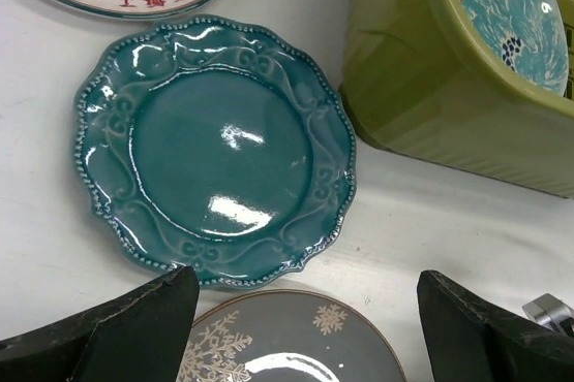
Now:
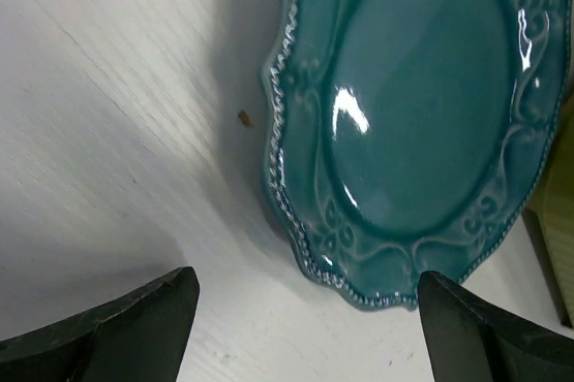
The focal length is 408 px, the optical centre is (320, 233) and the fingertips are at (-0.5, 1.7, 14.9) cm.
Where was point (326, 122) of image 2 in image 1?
[156, 208]
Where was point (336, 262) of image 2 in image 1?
[207, 272]
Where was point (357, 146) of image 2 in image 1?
[187, 206]
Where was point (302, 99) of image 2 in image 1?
[123, 210]
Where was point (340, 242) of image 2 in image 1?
[206, 259]
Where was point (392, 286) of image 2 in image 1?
[269, 264]
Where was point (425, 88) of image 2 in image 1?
[213, 148]
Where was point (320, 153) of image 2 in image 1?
[159, 224]
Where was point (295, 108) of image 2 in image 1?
[120, 216]
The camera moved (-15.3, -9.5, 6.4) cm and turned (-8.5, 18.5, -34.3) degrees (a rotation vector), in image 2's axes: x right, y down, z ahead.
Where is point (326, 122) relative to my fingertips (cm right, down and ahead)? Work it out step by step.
In image 1: (156, 208)
Lens distortion: small
Without the rotation = (156, 208) rotated by (8.5, -18.5, 34.3) degrees = (49, -18)
Disparity in x = 49 - 326 = -277 px
Pixels from centre = 49 - 320 = -271 px
Depth = (focal length · move right - pixels from centre · move ahead) / disparity = (408 · (-15.3) - (-271) · 6.4) / (-277) = (-6242.4 - (-1734.4)) / (-277) = -4508 / (-277) = 16.3 cm
Right of the camera = (x - centre x) · depth / focal length = (326 - 320) · 16.3 / 408 = 0.2 cm
Down from the camera = (y - centre y) · depth / focal length = (122 - 233) · 16.3 / 408 = -4.4 cm
Offset = (right, down, depth) - fingertips = (0.2, -4.4, 16.3) - (-0.5, 1.7, 14.9) = (0.7, -6.1, 1.4) cm
Between the fingers? no
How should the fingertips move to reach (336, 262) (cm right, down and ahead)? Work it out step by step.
In image 1: (207, 272)
Lens distortion: small
Without the rotation = (207, 272) rotated by (8.5, -18.5, 34.3) degrees = (68, 90)
Disparity in x = 68 - 336 = -268 px
Pixels from centre = 68 - 320 = -252 px
Depth = (focal length · move right - pixels from centre · move ahead) / disparity = (408 · (-15.3) - (-252) · 6.4) / (-268) = (-6242.4 - (-1612.8)) / (-268) = -4629.6 / (-268) = 17.3 cm
Right of the camera = (x - centre x) · depth / focal length = (336 - 320) · 17.3 / 408 = 0.7 cm
Down from the camera = (y - centre y) · depth / focal length = (262 - 233) · 17.3 / 408 = 1.2 cm
Offset = (right, down, depth) - fingertips = (0.7, 1.2, 17.3) - (-0.5, 1.7, 14.9) = (1.2, -0.5, 2.4) cm
Between the fingers? no
